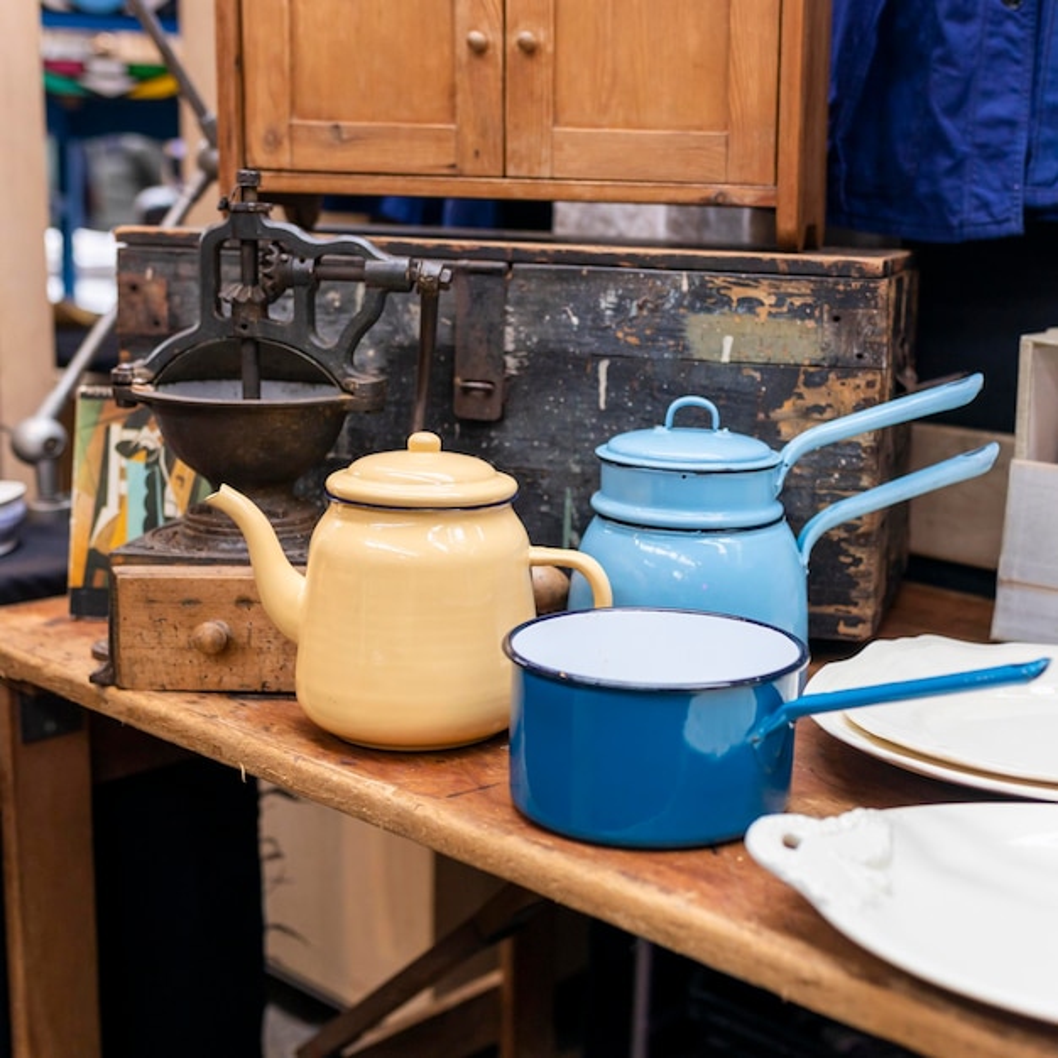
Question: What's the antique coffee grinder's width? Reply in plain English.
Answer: The breadth of the antique coffee grinder is about 0.22 m.

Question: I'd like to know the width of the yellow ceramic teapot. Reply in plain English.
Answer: From the image, the width of the yellow ceramic teapot is estimated at 0.23 m.

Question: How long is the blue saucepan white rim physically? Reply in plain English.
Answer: Based on the photo, the length of the blue saucepan white rim is estimated at 0.19 m.

